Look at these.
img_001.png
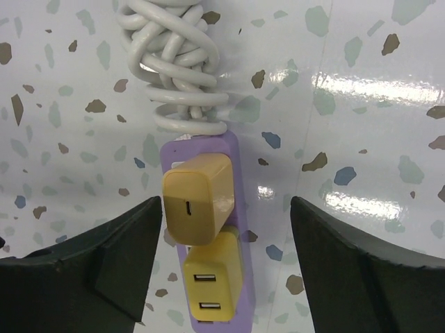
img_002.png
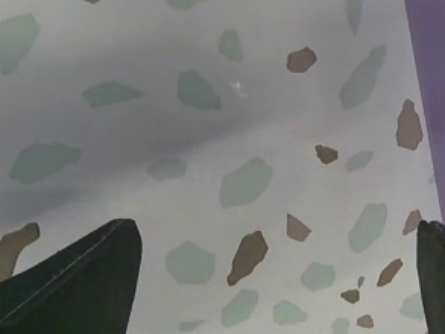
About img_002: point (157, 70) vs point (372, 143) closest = Point (157, 70)
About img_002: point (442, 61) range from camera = 7.2 inches
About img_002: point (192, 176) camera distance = 7.2 inches
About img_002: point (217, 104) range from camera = 6.9 inches
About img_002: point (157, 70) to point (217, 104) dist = 0.8 inches
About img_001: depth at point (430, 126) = 6.8 inches
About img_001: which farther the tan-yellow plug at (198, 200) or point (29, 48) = Point (29, 48)
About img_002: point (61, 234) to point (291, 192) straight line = 2.9 inches
